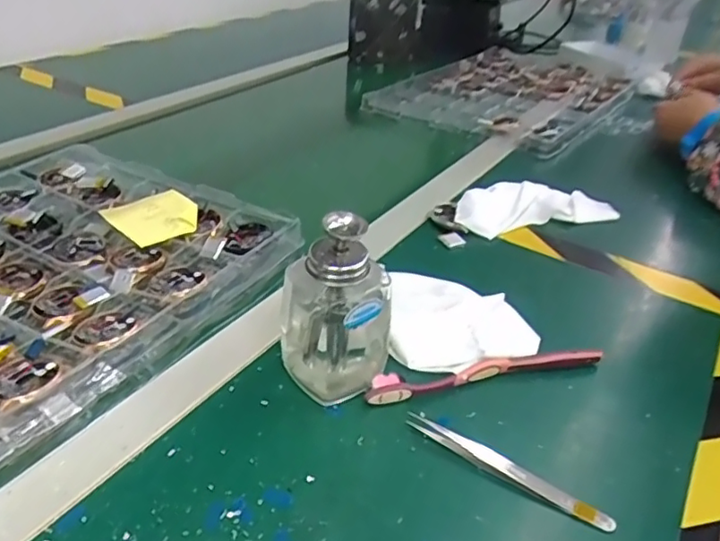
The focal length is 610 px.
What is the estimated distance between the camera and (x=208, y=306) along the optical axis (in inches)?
17.58

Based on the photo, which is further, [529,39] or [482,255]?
[529,39]

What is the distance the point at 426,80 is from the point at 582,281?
55.9 cm

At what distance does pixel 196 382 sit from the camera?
414mm

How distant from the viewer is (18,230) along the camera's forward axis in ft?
1.739

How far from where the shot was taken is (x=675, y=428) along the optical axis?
1.353 ft

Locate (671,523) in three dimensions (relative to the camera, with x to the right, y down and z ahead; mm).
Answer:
(175, 143, 342)

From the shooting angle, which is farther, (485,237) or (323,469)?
(485,237)

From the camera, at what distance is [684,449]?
39.1 centimetres

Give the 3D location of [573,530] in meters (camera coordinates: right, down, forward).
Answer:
(0.118, 0.144, 0.336)

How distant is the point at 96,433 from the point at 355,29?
0.912 meters

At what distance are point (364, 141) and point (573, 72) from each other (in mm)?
406

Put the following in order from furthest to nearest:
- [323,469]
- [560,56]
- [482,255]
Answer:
[560,56]
[482,255]
[323,469]

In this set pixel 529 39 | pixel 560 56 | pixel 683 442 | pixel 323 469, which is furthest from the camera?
pixel 529 39

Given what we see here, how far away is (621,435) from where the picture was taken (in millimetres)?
397

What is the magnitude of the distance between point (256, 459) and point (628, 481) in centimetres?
22.4

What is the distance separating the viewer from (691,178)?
744mm

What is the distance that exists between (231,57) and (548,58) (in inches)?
24.14

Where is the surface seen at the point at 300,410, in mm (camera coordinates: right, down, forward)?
(-39, 92, 398)

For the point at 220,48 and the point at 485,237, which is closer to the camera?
the point at 485,237

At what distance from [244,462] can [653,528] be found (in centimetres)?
23.4

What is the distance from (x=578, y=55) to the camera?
1.170m

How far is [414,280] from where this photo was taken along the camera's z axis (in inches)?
19.87
